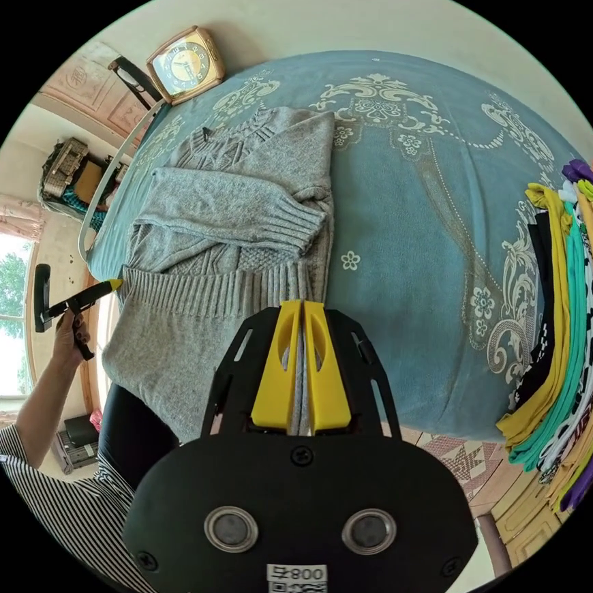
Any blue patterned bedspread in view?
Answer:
Yes.
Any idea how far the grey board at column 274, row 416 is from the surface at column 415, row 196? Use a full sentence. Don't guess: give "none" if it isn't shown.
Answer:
none
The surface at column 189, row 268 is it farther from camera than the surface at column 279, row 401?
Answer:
Yes.
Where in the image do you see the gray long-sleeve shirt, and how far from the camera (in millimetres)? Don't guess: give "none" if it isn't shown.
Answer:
column 232, row 202, 229 millimeters
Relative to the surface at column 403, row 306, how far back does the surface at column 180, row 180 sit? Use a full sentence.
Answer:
The distance from the camera to the surface at column 180, row 180 exceeds that to the surface at column 403, row 306 by 132 millimeters.
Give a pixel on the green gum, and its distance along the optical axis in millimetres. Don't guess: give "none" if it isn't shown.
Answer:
none
